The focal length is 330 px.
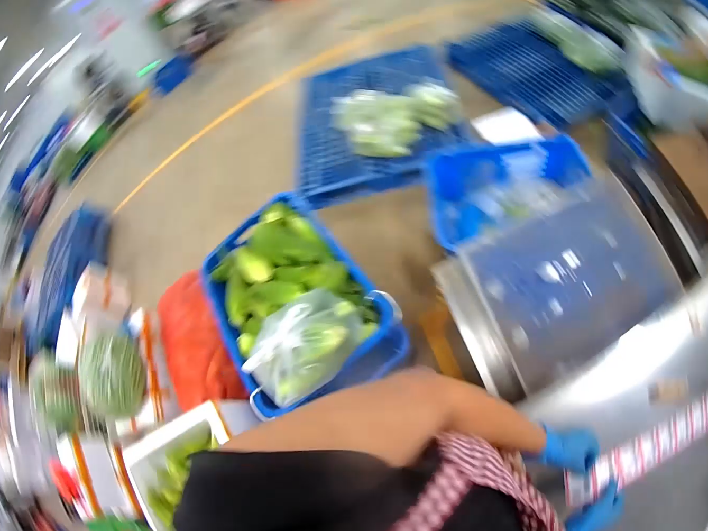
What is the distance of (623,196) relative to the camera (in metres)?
0.724

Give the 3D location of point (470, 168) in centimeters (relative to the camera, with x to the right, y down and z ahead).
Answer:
(54.6, -46.5, 142.4)

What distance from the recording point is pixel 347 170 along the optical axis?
5.398ft

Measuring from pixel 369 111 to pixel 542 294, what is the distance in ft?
4.207

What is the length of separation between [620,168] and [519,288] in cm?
94.2

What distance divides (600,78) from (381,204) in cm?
157.3

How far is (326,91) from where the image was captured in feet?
6.516

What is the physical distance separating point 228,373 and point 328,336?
716 millimetres

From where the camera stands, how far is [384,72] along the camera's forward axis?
187.3 centimetres

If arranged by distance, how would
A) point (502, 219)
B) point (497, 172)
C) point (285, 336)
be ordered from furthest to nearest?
point (497, 172)
point (502, 219)
point (285, 336)

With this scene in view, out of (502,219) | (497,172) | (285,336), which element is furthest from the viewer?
(497,172)

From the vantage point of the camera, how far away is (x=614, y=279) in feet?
2.192

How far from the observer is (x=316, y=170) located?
1.786 m

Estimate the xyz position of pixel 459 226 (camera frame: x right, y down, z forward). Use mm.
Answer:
(480, -180, 1433)

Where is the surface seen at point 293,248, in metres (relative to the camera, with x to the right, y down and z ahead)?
(-0.195, -0.054, 1.032)

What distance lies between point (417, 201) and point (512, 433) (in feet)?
4.478

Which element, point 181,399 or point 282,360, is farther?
point 181,399

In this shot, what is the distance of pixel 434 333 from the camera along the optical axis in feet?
4.588

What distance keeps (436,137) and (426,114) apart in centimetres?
13.6

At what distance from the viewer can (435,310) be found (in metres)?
1.415

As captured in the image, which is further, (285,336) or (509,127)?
(509,127)

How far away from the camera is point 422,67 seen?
5.784 feet
